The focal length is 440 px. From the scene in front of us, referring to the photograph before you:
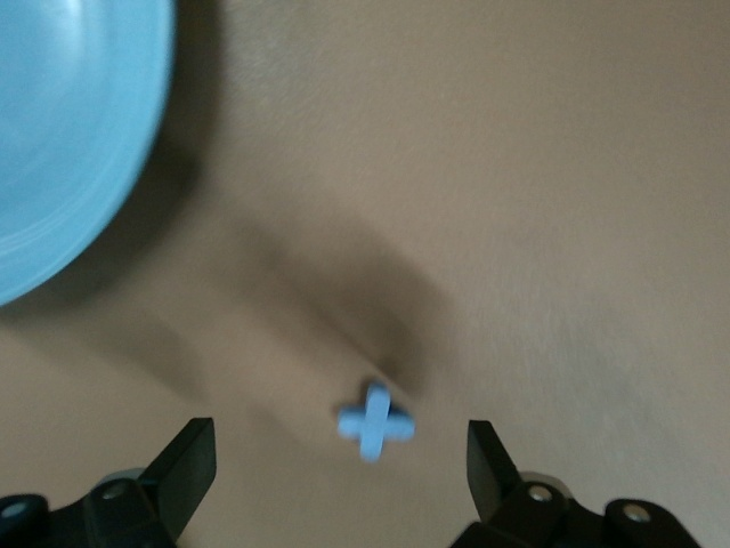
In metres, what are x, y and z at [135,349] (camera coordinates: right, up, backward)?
(-0.090, -0.027, -0.170)

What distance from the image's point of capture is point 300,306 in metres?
0.168

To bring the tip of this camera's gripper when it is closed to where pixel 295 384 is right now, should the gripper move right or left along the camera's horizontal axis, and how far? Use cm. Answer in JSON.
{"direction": "left", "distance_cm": 1.9}

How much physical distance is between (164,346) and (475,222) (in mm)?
127

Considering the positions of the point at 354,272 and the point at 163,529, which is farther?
the point at 354,272

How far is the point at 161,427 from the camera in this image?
178 mm

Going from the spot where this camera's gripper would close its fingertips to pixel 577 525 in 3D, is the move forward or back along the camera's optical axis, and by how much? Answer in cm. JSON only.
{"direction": "back", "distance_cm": 6.4}

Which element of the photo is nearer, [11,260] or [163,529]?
[163,529]

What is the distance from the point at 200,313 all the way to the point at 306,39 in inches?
4.12

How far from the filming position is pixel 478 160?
0.157 meters

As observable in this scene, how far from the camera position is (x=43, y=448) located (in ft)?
0.587

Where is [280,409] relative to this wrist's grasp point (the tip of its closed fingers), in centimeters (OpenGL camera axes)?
(-2.5, 1.0, -1.4)

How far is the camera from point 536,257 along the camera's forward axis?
16.6 centimetres

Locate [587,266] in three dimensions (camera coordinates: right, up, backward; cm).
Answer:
(8.3, 0.5, -16.7)

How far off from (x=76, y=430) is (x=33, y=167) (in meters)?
0.104

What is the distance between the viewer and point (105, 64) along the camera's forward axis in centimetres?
13.9

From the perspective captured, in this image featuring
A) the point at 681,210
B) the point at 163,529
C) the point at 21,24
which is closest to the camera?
the point at 163,529

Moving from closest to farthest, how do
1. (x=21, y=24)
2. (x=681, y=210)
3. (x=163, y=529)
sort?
(x=163, y=529), (x=21, y=24), (x=681, y=210)

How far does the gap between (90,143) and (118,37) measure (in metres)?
0.034

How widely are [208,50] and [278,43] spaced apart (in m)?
0.024

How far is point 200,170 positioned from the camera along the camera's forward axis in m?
0.155

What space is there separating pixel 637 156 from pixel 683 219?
3.1cm

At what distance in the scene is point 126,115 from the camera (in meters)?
0.136

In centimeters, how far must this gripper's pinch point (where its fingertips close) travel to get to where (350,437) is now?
1.8

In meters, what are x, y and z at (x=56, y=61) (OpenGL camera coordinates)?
(-0.100, 0.070, -0.141)

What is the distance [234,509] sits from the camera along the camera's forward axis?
0.188m
